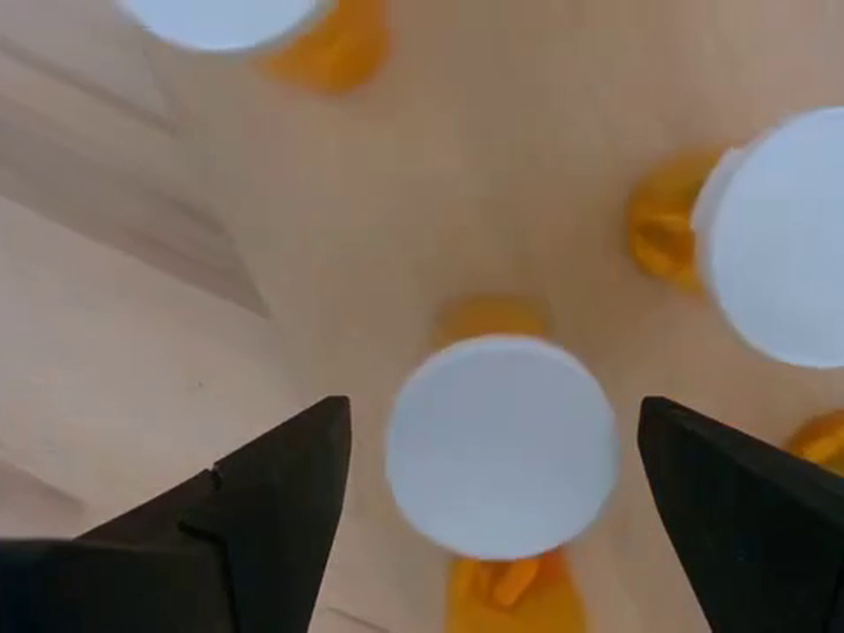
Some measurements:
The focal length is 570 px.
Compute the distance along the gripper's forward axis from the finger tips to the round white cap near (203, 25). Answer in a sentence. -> Ignoring sideways offset, the round white cap near (203, 25) is ahead of the fingertips along the tool axis by 0.012 m.
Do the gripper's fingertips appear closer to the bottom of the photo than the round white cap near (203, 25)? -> Yes.
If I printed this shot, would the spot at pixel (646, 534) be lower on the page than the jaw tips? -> Yes.
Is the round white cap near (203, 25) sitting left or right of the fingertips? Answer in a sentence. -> In this image, the round white cap near (203, 25) sits on the gripper's left.
